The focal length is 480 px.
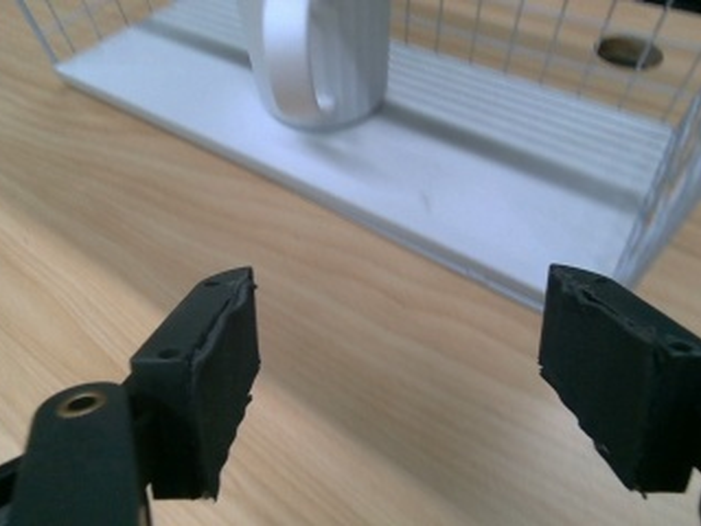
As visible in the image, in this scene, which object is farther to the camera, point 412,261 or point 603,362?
point 412,261

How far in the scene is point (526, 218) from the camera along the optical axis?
0.785ft

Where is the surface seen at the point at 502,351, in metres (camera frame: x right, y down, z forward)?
(0.069, 0.040, 0.213)

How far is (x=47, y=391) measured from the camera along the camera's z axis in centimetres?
21.3

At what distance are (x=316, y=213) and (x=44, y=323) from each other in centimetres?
14.6

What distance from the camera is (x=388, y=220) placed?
0.245m

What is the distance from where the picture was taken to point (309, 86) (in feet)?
0.705

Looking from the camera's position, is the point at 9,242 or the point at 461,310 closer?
the point at 461,310

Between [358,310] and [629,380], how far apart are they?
0.164 meters

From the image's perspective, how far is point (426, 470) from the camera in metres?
0.185

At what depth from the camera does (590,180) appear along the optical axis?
0.828 ft

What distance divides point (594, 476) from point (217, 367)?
0.170m

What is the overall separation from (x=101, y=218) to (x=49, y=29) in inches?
9.93

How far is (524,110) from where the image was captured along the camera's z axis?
0.952 feet

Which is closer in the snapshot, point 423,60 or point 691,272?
point 691,272

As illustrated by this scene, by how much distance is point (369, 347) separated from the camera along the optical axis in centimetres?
21.8

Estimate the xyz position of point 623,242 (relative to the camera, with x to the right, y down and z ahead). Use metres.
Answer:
(0.132, -0.010, 0.227)

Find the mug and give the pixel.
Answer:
[320, 58]
